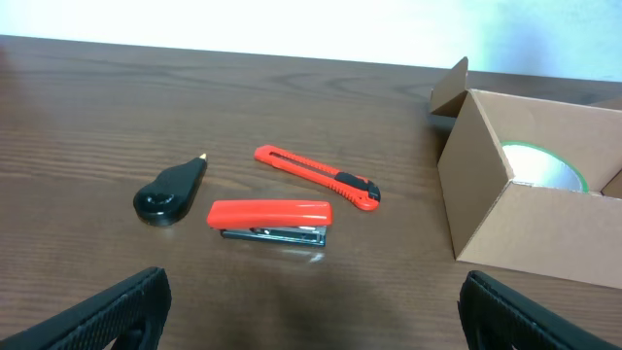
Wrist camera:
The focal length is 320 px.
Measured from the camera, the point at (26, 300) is 22.5 centimetres away.
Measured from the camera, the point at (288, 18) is 54.7 centimetres away.
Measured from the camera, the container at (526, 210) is 22.6 centimetres away.
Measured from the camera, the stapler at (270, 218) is 25.5 centimetres away.
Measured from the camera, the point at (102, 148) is 35.5 centimetres away.
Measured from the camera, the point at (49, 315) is 21.9 centimetres away.
